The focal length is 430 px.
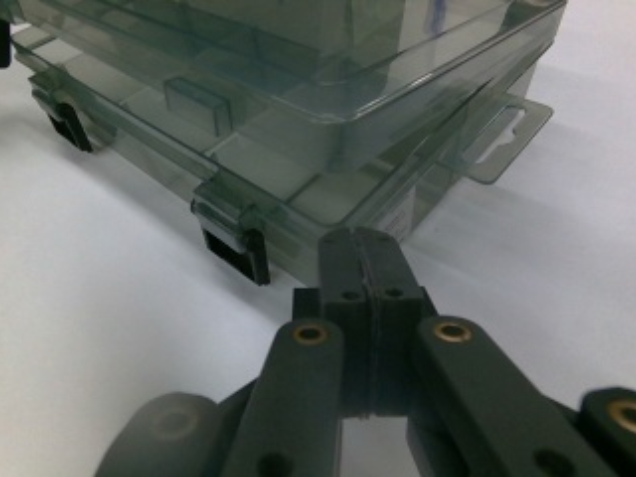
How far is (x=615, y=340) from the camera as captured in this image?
4.82 inches

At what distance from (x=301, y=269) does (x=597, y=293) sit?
91 mm

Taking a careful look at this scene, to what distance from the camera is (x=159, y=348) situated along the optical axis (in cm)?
13.5

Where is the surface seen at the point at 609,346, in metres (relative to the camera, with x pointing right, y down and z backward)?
(0.082, 0.031, -0.121)

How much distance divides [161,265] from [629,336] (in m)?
0.150

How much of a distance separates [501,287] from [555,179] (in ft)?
0.182

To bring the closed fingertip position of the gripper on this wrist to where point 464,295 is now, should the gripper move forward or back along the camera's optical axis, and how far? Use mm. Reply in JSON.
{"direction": "forward", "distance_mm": 24}

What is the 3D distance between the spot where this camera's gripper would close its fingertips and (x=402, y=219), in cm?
3.2

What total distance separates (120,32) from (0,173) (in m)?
0.130

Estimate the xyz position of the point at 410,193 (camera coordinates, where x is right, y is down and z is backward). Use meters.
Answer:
(0.026, -0.013, -0.123)

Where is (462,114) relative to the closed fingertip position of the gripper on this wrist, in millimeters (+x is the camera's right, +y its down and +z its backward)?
(34, -43, -14)

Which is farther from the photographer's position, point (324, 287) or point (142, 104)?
point (142, 104)

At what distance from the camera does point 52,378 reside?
0.433ft

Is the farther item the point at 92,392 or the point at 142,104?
the point at 142,104

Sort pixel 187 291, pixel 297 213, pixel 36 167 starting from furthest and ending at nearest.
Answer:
pixel 36 167 > pixel 187 291 > pixel 297 213

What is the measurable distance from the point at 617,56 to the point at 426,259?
0.158 metres

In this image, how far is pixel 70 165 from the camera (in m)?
0.198

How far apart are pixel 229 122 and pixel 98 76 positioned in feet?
0.353

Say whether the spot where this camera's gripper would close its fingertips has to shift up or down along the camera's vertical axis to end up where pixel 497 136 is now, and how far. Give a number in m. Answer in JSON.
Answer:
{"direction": "up", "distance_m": 0.038}

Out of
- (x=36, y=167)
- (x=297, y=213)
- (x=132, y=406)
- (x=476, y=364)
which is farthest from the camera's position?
(x=36, y=167)

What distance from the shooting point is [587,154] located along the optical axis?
0.557 ft

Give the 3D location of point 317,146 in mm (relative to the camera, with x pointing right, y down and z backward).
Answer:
(0, -17, -81)

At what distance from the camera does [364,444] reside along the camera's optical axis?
112 millimetres

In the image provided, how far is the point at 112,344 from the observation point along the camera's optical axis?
0.451 feet

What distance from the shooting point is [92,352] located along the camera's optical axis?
13.6 cm

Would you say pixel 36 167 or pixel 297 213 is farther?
pixel 36 167

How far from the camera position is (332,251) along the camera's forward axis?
87mm
